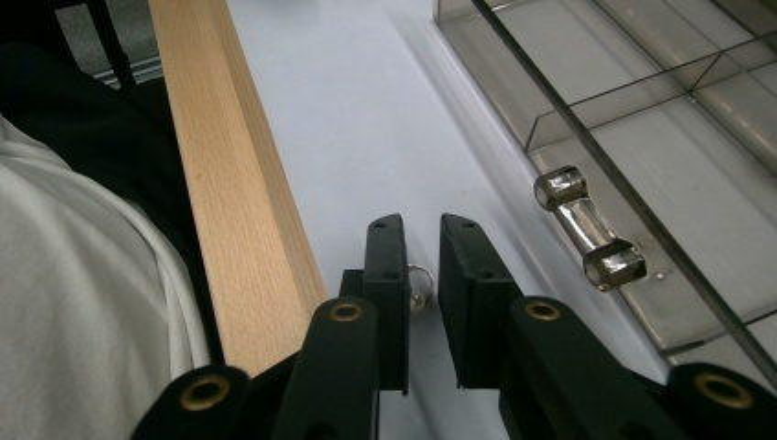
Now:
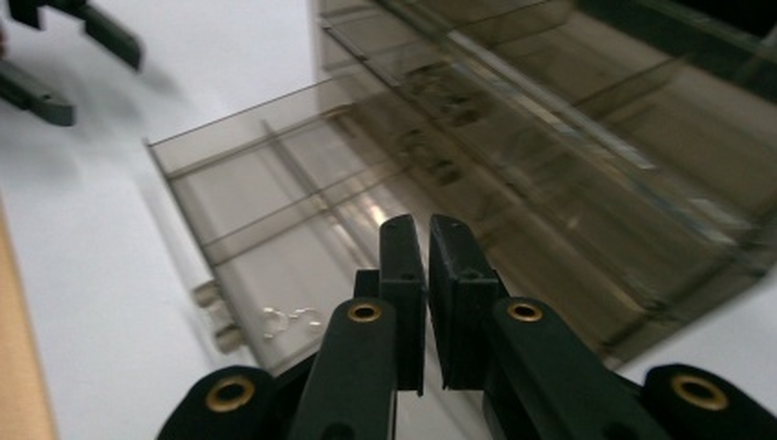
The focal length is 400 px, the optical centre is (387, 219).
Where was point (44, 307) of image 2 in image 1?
[306, 171]
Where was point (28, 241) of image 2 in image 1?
[274, 84]
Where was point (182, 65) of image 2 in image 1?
out of view
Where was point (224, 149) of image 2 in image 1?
out of view
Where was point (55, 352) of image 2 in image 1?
[329, 234]
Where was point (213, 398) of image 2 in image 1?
on the gripper
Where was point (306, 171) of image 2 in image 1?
[641, 28]
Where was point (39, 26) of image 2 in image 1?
out of view
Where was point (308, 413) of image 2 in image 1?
on the gripper
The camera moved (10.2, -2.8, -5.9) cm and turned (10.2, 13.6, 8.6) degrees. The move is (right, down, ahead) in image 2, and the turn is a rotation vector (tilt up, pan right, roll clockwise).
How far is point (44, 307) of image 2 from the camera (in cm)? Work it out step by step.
Same point in image 1: (306, 171)
Lens distortion: small
Corrected for the turn = (306, 171) rotated by (-10.2, -13.6, -8.6) degrees = (199, 263)
Parallax in x = 199 - 44 = 155 px
Pixels from centre = 199 - 387 = -188 px
Depth = (focal length · move right - pixels from centre · move ahead) / parallax = (400 · 10.2 - (-188) · (-5.9)) / 155 = (4080 - 1109.2) / 155 = 2970.8 / 155 = 19.2 cm
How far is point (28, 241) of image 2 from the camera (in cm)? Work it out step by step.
Same point in image 1: (274, 84)
Lens distortion: small
Corrected for the turn = (274, 84) rotated by (-10.2, -13.6, -8.6) degrees = (154, 176)
Parallax in x = 154 - 28 = 126 px
Pixels from centre = 154 - 387 = -233 px
Depth = (focal length · move right - pixels from centre · move ahead) / parallax = (400 · 10.2 - (-233) · (-5.9)) / 126 = (4080 - 1374.7) / 126 = 2705.3 / 126 = 21.5 cm
